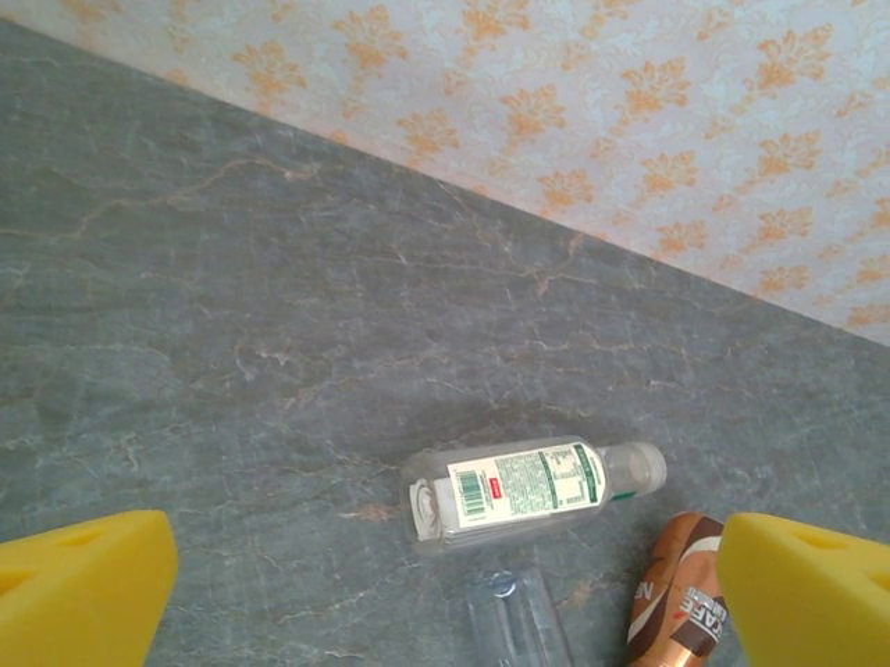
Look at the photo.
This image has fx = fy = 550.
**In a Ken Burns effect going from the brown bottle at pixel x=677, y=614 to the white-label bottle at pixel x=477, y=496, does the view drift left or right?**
left

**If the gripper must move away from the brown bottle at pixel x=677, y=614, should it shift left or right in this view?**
left

